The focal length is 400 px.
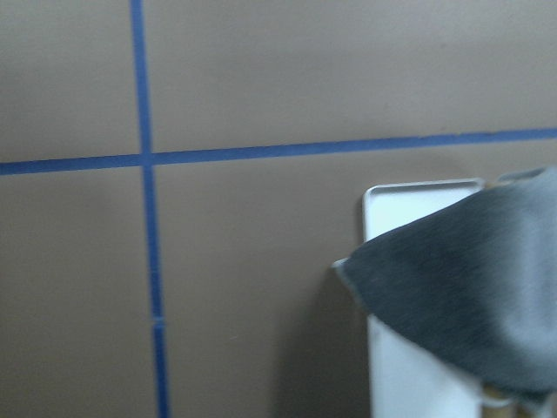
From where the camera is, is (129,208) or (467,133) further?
(467,133)

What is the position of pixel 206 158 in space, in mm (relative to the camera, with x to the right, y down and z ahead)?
(-60, -44, 339)

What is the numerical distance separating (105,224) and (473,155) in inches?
12.67

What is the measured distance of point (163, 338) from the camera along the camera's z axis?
13.36 inches

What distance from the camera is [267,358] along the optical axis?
347 millimetres

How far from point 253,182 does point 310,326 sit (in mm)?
133

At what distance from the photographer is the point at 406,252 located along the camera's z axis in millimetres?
258

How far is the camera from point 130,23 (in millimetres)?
331

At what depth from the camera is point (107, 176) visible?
33.3cm

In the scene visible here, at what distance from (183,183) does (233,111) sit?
0.07 metres

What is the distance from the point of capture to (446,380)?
1.175 ft

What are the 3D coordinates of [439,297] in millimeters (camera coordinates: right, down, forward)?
(92, 50, 234)

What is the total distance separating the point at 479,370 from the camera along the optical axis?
8.49 inches

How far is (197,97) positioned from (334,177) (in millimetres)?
133

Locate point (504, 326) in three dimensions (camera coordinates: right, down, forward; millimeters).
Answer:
(116, 59, 208)

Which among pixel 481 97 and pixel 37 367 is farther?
pixel 481 97

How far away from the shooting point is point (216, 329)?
1.125 feet

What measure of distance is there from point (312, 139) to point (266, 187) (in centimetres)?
5.6

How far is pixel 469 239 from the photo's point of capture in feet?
0.72

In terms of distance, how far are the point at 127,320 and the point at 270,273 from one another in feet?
0.41
